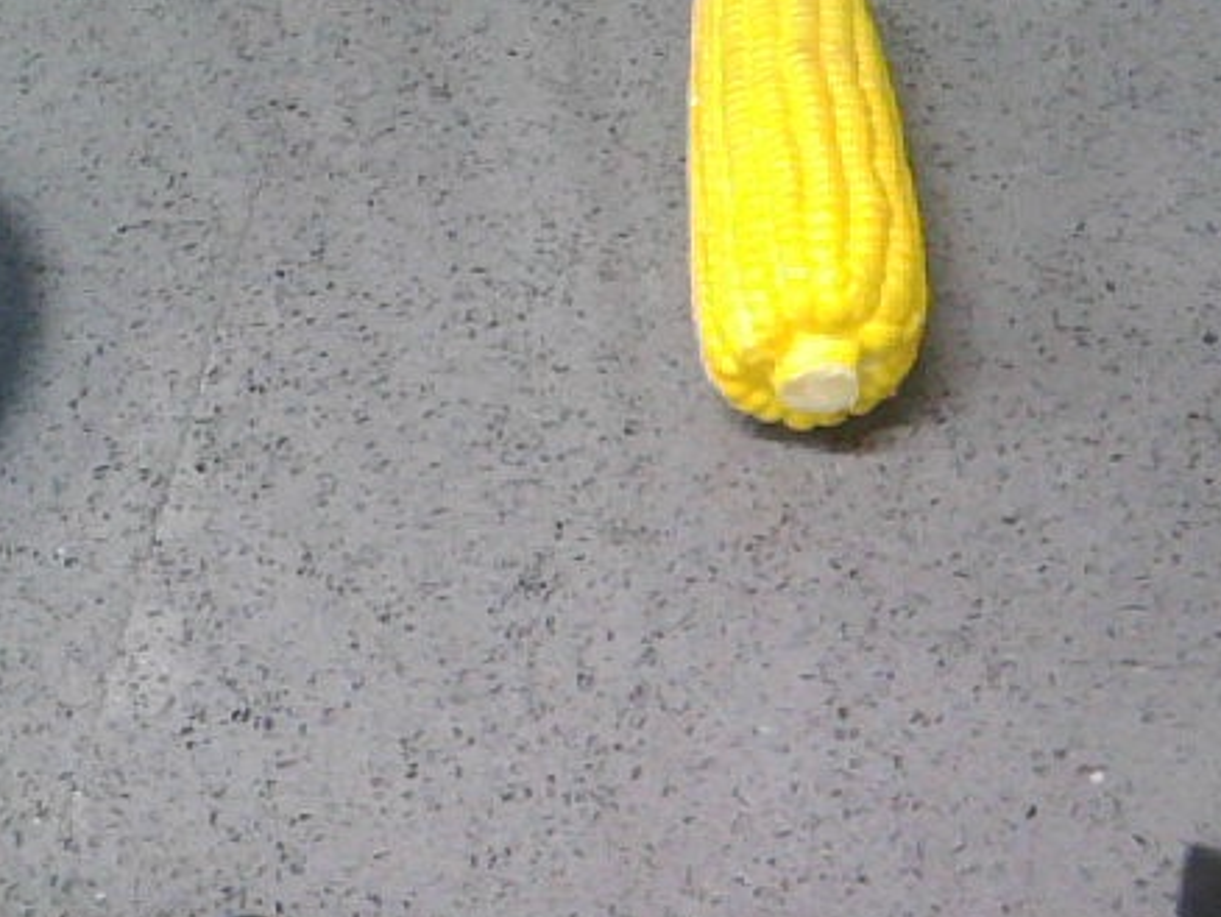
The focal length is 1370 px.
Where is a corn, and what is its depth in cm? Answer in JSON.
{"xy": [807, 224], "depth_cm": 28.5}
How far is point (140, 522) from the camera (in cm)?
30.4
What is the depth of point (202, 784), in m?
0.271
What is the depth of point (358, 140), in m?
0.369
